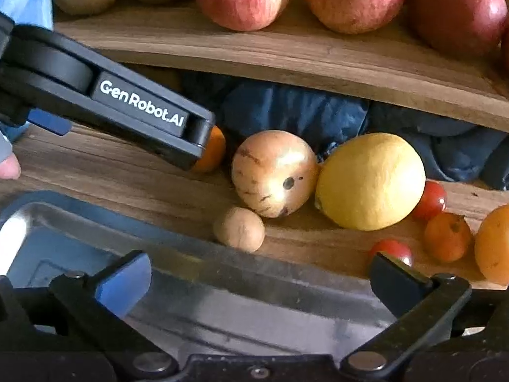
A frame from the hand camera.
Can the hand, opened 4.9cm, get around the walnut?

yes

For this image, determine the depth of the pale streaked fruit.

Roughly 19.5cm from the viewpoint.

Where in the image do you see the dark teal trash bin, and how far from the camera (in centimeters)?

I don't see the dark teal trash bin anywhere in the frame.

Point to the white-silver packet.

There isn't a white-silver packet in this view.

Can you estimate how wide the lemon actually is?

roughly 5.4cm

